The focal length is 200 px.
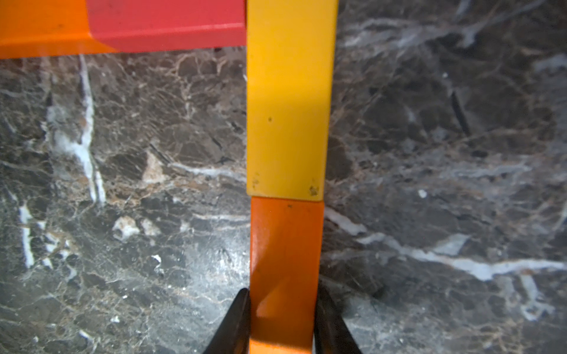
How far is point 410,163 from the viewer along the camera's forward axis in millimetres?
80

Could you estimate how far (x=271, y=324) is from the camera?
85 millimetres

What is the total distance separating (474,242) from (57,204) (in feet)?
0.680

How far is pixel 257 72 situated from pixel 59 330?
0.197 meters

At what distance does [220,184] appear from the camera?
94 mm

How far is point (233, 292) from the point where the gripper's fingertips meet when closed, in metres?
0.027

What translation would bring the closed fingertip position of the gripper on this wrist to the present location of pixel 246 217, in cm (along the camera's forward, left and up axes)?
(0.0, 1.7, 3.5)

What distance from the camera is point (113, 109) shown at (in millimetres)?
95

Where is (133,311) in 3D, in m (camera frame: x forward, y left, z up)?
(0.117, 0.087, -0.072)

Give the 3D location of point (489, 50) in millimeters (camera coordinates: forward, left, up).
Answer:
(69, -73, 43)

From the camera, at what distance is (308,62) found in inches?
2.55

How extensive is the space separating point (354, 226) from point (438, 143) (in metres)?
0.044

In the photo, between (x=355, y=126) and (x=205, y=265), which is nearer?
(x=355, y=126)

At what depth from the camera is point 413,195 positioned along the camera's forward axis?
82 mm

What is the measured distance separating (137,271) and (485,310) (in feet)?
0.562

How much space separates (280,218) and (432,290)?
7.5 centimetres

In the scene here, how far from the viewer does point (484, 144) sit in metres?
0.075

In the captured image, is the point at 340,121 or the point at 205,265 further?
the point at 205,265

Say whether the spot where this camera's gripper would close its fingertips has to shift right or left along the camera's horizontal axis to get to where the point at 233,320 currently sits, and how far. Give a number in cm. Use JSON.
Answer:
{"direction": "left", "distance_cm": 1.8}

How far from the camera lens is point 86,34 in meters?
0.075

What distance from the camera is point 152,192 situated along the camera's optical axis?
0.100m

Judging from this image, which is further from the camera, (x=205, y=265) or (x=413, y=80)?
(x=205, y=265)

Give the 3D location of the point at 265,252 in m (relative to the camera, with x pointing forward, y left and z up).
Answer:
(0.080, 0.006, -0.027)

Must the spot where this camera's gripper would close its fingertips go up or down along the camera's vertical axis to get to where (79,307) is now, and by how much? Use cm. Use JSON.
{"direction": "down", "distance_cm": 2.3}

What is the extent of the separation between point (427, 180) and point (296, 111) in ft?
0.196
